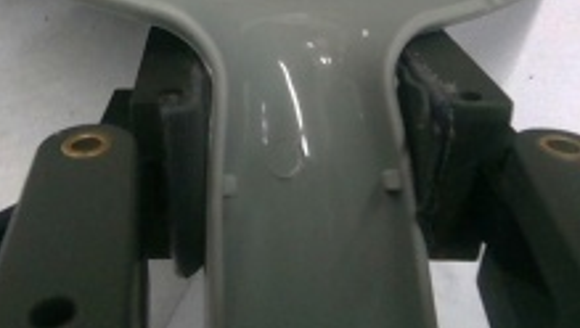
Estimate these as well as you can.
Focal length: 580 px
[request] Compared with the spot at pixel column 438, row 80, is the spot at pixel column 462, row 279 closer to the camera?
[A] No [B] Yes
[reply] A
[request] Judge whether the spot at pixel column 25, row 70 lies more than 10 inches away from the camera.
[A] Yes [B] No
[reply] B
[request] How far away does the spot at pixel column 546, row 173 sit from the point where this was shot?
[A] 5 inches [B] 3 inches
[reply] B
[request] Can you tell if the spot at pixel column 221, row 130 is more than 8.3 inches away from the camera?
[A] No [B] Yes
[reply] A
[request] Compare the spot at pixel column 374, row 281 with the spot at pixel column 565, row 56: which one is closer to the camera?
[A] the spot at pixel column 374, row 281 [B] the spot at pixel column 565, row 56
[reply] A
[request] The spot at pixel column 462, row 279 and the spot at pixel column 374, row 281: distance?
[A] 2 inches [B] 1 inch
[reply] A
